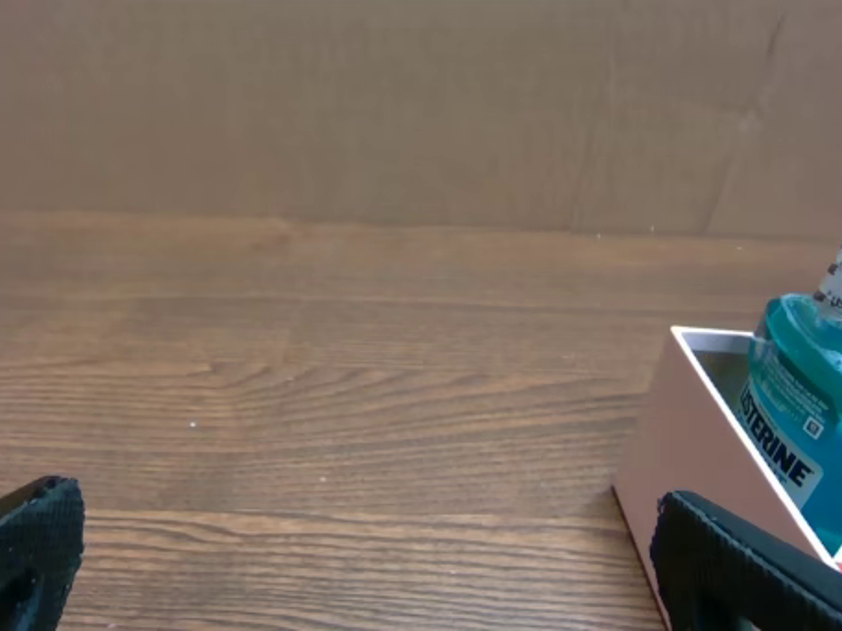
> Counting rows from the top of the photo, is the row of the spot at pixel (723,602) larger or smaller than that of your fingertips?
Larger
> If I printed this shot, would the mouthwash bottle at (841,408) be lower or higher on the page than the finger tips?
Higher
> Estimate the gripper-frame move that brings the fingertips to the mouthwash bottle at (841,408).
Right 15.8 centimetres / down 4.7 centimetres / forward 9.1 centimetres
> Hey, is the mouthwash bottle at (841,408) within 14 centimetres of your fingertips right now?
No
